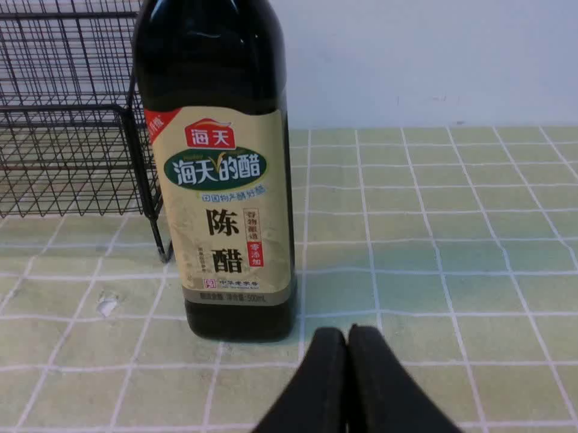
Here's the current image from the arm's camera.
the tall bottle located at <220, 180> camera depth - 267 millimetres.
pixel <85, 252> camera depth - 427 millimetres.
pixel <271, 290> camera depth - 309 millimetres.
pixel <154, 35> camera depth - 230 millimetres.
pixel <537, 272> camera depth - 384 millimetres.
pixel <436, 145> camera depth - 561 millimetres.
